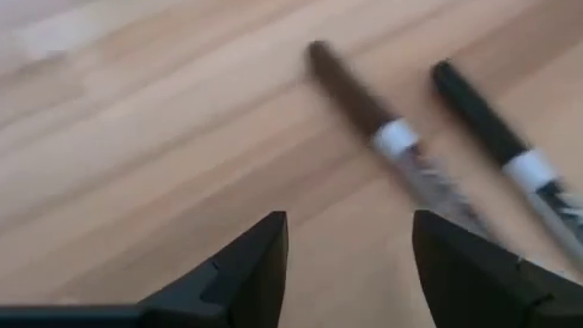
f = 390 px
Measure the point at x=48, y=110 to the point at x=224, y=95, straight line.
(A) 6.6 centimeters
(B) 3.8 centimeters
Answer: (A)
Measure the point at x=410, y=65 to the point at x=303, y=192, straight line.
(A) 7.4 centimeters
(B) 4.9 centimeters
Answer: (A)
Measure the point at x=121, y=7 to the point at x=456, y=108, straight line.
(A) 15.2 centimeters
(B) 69.1 centimeters
(C) 25.2 centimeters
(D) 41.7 centimeters
Answer: (A)
Tell me the distance from the viewpoint to the point at x=48, y=110.
(A) 15.2 centimeters
(B) 31.9 centimeters
Answer: (A)
The point at x=224, y=95 and the point at x=121, y=7: which is further from the camera?
(A) the point at x=121, y=7
(B) the point at x=224, y=95
Answer: (A)
